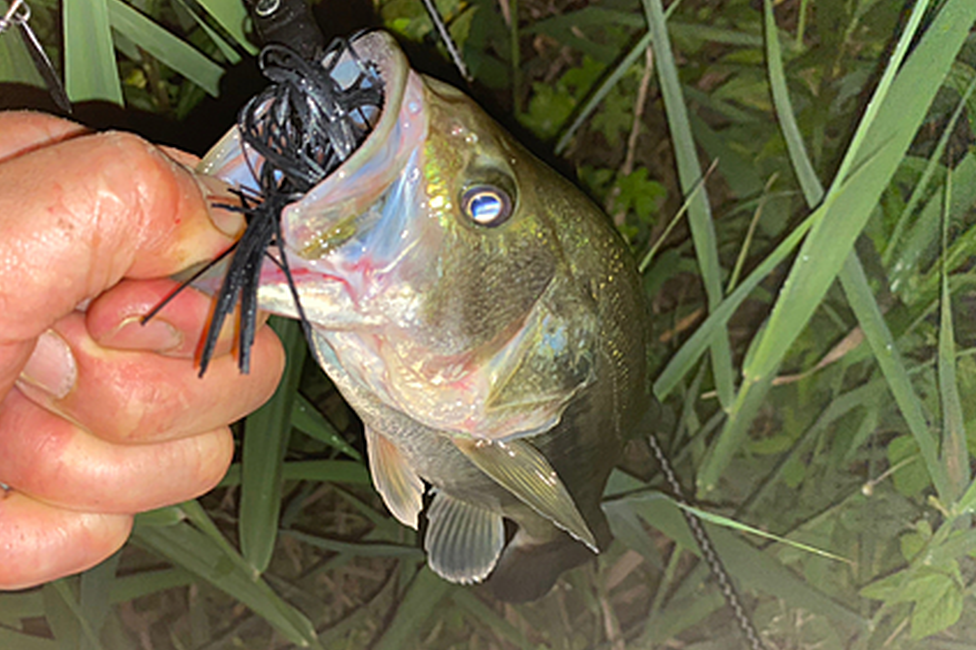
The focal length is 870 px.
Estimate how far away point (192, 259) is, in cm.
19.4
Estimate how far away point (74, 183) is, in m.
0.177
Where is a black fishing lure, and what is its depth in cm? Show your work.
Pixel: (284, 155)
Edges: (201, 372), (303, 3)
Size in the image = √((303 − 201)² + (372 − 3)²) = 383 px
Real size ≈ 7.8 cm
Distance from the camera = focal length × real size / size in the image = 870 × 7.8 / 383 = 17.7 cm
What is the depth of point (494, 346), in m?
0.206
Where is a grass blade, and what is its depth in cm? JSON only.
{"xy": [852, 263], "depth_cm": 32.2}
